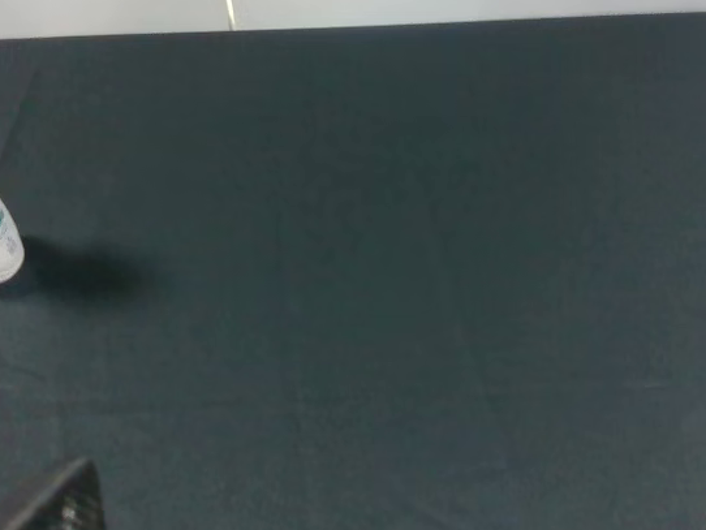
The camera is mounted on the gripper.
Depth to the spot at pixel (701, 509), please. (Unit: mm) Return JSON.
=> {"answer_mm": 371}
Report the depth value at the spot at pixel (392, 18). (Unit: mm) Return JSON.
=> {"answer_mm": 662}
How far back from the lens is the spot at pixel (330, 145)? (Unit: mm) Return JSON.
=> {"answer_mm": 557}
